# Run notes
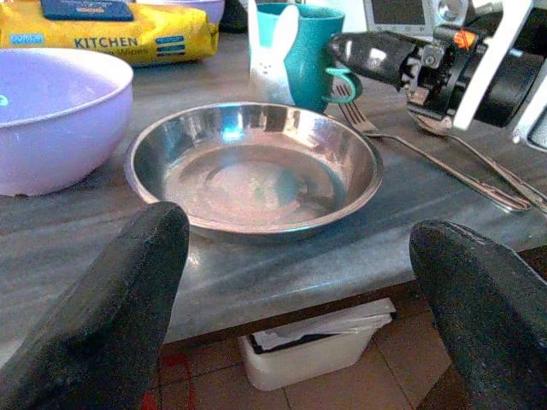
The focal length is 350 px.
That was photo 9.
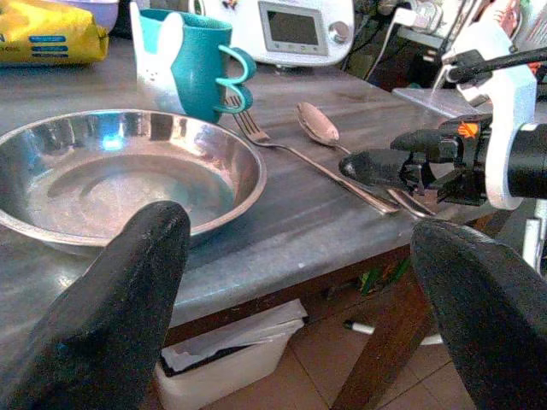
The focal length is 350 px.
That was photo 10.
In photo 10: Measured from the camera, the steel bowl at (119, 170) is 238 mm away.
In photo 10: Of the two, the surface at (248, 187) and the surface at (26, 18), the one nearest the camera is the surface at (248, 187).
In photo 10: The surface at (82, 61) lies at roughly 396 mm from the camera.
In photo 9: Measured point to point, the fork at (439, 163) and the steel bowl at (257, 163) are 141 mm apart.
